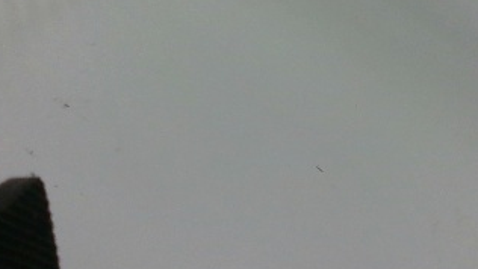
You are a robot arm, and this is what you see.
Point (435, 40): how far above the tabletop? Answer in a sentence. Relative to the tabletop, the height of point (435, 40) is 0 mm.
